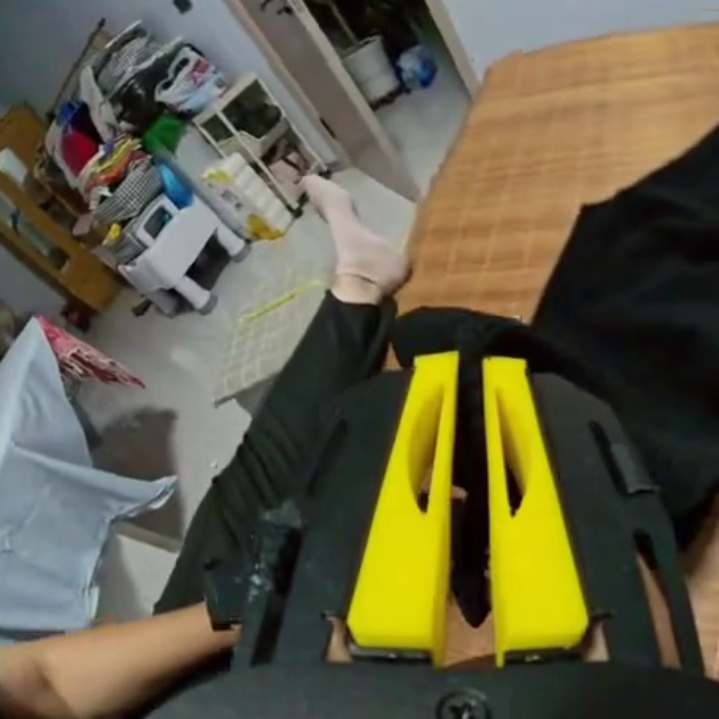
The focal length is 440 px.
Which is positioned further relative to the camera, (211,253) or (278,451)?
(211,253)

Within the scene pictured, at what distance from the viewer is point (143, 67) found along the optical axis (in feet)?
7.080

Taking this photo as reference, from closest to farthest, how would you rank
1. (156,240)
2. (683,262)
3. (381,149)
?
(683,262) < (381,149) < (156,240)

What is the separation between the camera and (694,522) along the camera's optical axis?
0.333 m

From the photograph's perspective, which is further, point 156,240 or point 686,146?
point 156,240

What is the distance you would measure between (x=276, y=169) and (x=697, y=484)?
268.9 cm

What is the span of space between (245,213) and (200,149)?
18.34 inches

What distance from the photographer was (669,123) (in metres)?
0.635

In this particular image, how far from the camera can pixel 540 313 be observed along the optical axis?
558 millimetres

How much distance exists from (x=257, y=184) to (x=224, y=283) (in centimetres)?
62.7

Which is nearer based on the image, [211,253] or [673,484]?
[673,484]

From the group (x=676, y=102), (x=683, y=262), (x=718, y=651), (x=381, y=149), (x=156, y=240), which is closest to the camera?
(x=718, y=651)

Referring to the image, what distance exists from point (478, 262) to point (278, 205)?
2142 millimetres

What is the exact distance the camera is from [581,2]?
1.237 meters

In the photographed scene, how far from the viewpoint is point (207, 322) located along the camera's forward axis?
257.1 centimetres

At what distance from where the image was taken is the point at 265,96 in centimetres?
242.6

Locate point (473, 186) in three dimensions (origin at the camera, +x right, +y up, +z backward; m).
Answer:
(0.215, 0.351, -0.837)

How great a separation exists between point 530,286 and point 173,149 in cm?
246.8

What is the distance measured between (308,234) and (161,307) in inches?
43.64

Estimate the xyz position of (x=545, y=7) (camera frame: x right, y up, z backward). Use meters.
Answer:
(0.631, 1.418, -1.344)

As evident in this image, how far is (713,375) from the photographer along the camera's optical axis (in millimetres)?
374

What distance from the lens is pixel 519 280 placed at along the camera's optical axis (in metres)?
0.638

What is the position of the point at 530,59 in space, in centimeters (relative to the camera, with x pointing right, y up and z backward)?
(43.5, 87.0, -104.7)
